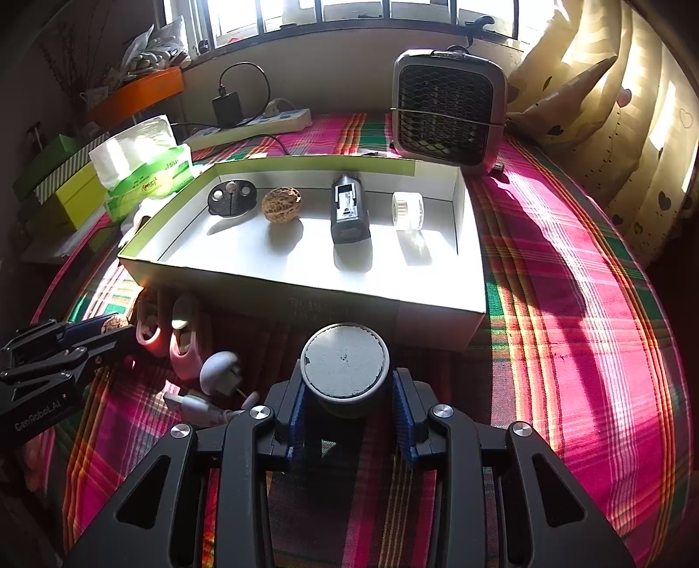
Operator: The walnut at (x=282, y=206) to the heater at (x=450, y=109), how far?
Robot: Roughly 182 millimeters in a straight line.
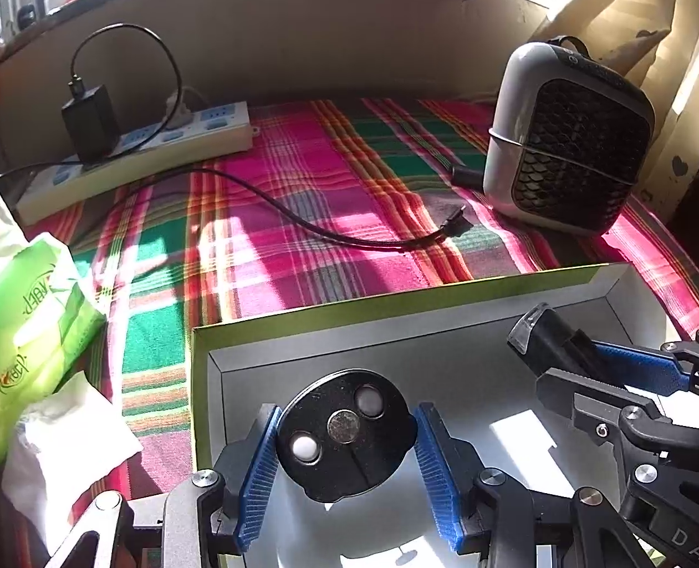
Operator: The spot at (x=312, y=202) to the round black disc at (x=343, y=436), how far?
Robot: Roughly 164 millimeters in a straight line.
